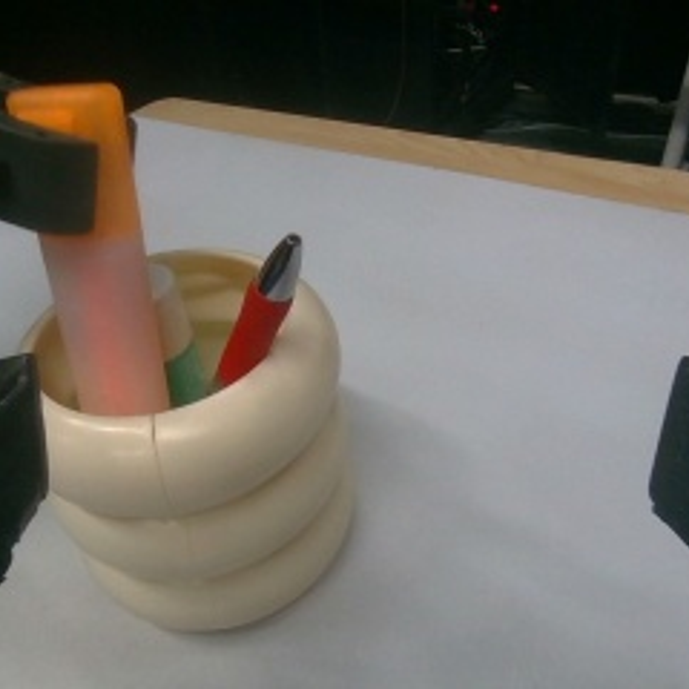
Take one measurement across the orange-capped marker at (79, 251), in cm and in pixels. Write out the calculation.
Physical span ≈ 2.6 cm
Opposite edges: (43, 260), (142, 238)
Span in pixels = √((142 − 43)² + (260 − 238)²) = 101 px
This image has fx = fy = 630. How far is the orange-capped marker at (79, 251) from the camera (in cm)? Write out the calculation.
Depth = focal length × physical span / span in pixels = 630 × 2.6 / 101 = 16.2 cm
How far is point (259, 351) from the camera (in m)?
0.165
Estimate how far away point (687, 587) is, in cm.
20.3
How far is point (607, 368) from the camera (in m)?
0.281
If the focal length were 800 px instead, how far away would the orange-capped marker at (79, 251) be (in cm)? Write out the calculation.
Depth = focal length × physical span / span in pixels = 800 × 2.6 / 101 = 20.6 cm
